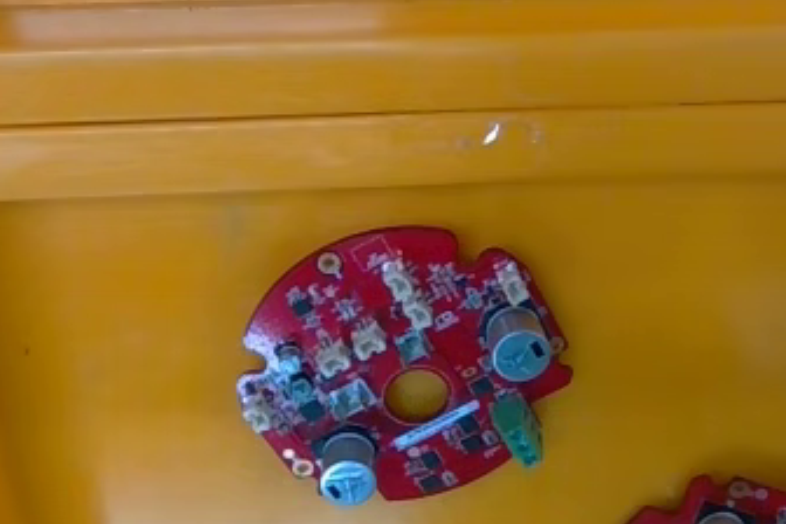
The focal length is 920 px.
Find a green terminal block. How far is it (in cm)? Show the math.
Pixel: (515, 424)
Edge pixels: (502, 396), (536, 465)
Size in pixels = sqrt((536 - 502)^2 + (465 - 396)^2) = 77 px
Physical size: about 2.3 cm
Depth = focal length * physical size / size in pixels = 920 * 2.3 / 77 = 27.5 cm
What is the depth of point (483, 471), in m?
0.285
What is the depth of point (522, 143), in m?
0.189
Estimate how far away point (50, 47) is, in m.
0.185
